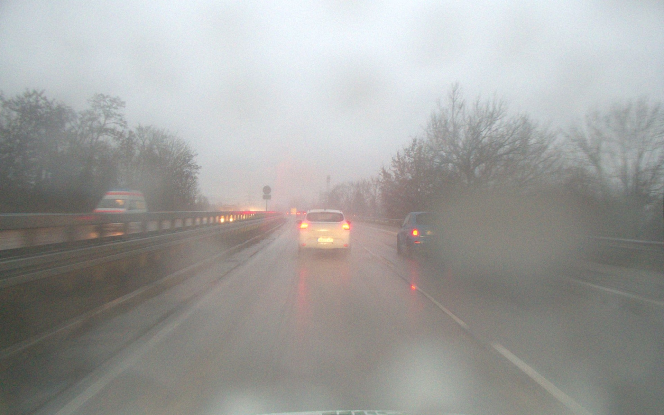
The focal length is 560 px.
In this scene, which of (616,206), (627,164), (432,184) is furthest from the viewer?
(616,206)

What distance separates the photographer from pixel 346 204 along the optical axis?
1728 centimetres

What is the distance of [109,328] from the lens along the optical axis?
23.6 ft

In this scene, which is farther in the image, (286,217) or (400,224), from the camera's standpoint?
(400,224)

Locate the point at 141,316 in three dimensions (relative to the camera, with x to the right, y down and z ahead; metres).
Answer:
(-2.68, 1.48, 7.66)

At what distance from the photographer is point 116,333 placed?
6.82 metres

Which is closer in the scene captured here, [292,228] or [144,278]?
[144,278]

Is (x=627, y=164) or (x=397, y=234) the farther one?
(x=627, y=164)

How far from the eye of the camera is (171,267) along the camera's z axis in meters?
12.9

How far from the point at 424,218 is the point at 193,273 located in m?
8.17

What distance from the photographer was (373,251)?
17.0 m

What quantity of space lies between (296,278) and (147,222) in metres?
5.27

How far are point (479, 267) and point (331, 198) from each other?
5.29 m

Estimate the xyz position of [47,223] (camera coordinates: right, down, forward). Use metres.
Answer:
(-4.07, 0.25, 7.84)

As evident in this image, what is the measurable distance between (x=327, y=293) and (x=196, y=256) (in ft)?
13.2

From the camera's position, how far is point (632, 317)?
8080 millimetres

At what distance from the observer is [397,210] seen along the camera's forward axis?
59.6 ft

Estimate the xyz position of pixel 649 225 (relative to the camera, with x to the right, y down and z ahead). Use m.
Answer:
(15.13, 0.99, 27.04)

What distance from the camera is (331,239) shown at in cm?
1700

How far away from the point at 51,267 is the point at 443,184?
1283 cm

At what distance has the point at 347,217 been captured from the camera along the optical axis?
17197mm

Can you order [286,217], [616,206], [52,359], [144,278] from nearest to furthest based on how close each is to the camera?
[52,359] < [144,278] < [286,217] < [616,206]

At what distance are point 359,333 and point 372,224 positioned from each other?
10.4 m
